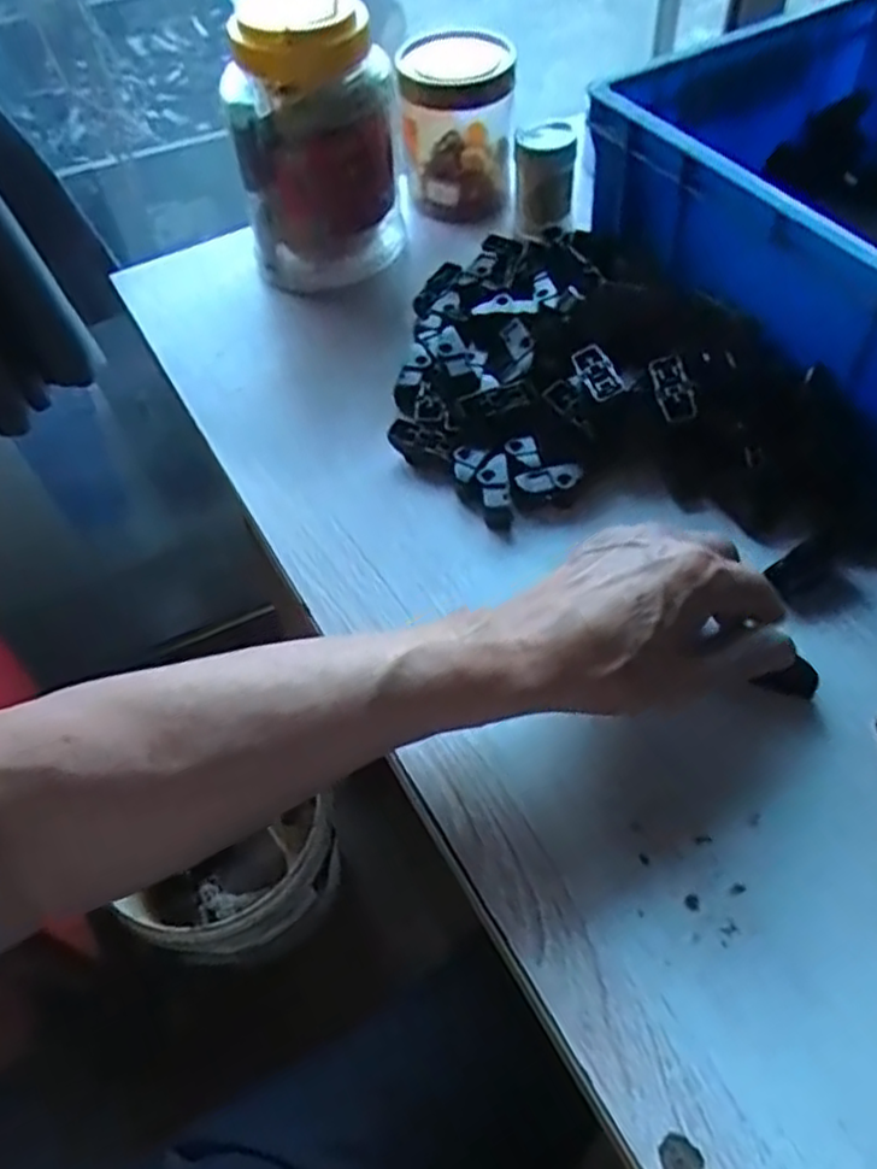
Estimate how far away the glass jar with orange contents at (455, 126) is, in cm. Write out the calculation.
Opposite edges: (457, 29), (457, 223)
Actual span ~ 14.8 cm
Apparent span = 223 - 29 = 194 px
Focal length ~ 830 px
Distance = focal length * actual span / apparent span = 830 * 14.8 / 194 = 63.3 cm
